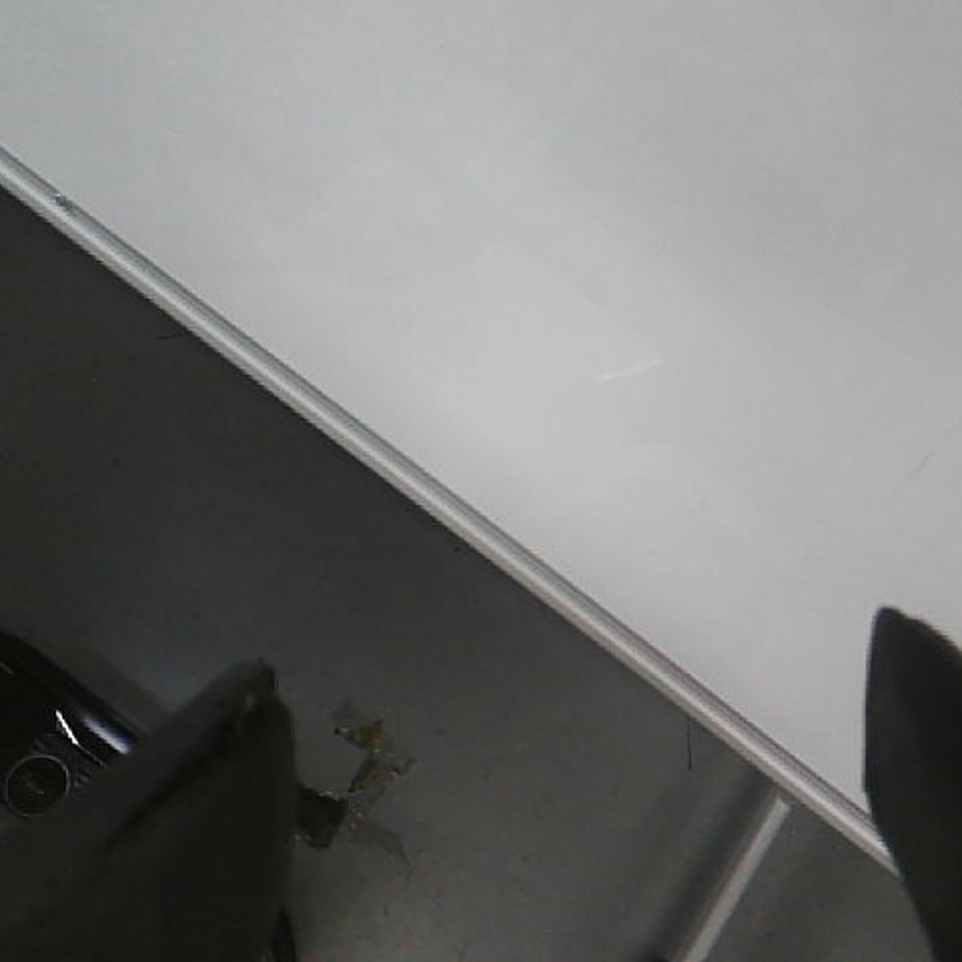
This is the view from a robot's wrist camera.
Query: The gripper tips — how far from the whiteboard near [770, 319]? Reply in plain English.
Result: Distance from the claw tips to the whiteboard near [770, 319] is estimated at 24.8 cm.
